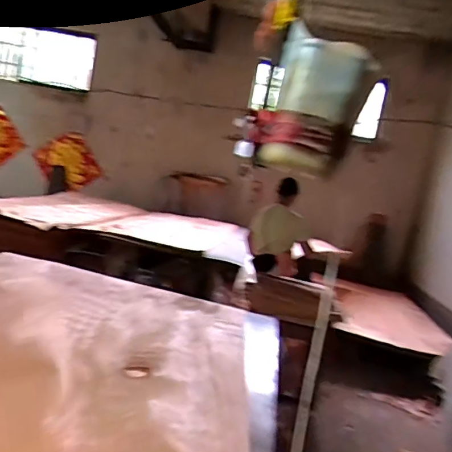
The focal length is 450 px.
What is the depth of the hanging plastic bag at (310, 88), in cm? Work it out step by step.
Edges: (338, 41), (293, 171)
Actual size ≈ 15.1 cm
Size in the image = √((338 - 293)² + (171 - 41)²) = 138 px
Depth = focal length × actual size / size in the image = 450 × 15.1 / 138 = 49.2 cm
